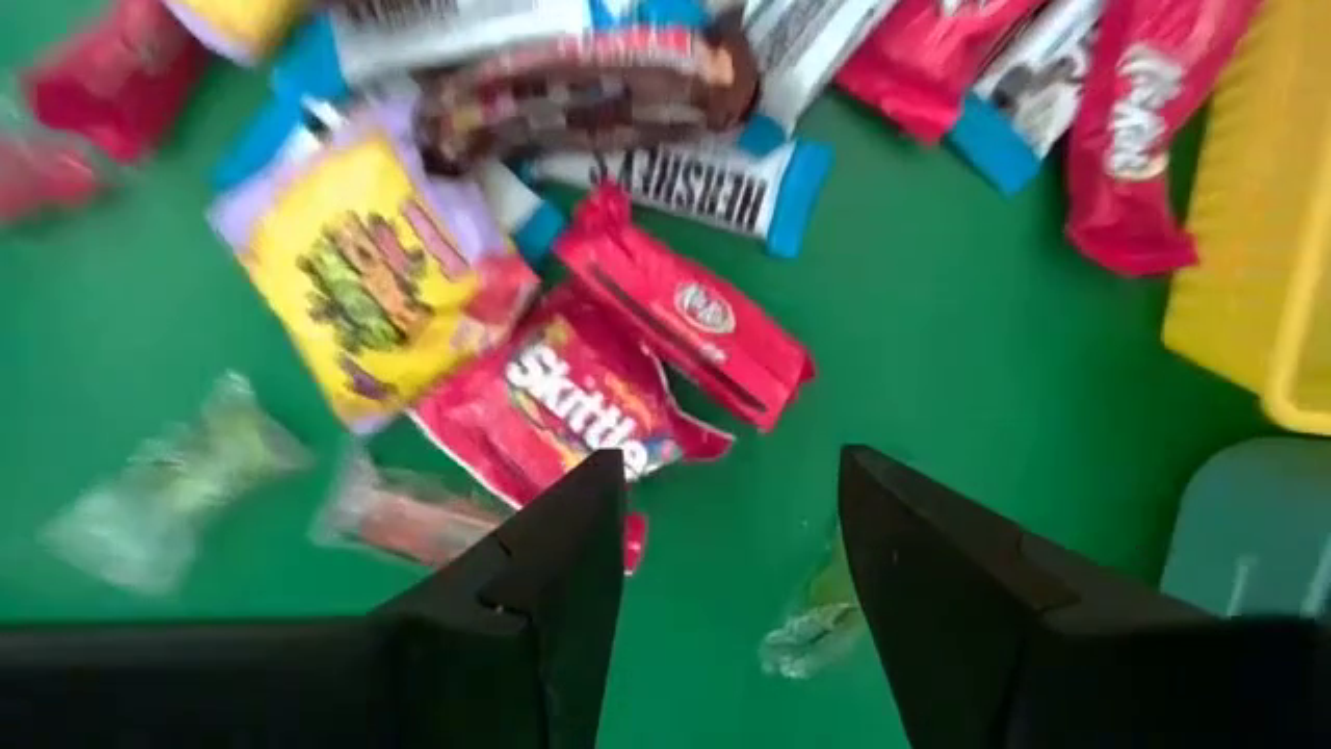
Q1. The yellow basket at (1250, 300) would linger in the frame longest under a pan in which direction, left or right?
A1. right

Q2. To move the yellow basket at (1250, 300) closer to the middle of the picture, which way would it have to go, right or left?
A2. left

